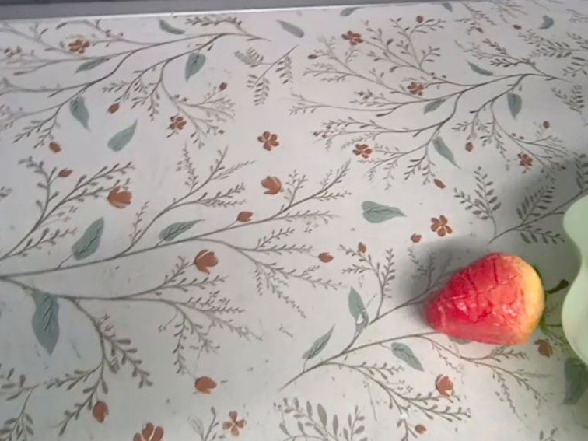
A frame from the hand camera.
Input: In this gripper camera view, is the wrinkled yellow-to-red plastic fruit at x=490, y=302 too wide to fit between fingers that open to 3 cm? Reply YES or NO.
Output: YES
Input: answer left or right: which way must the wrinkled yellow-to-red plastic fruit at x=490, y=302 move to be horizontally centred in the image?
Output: left
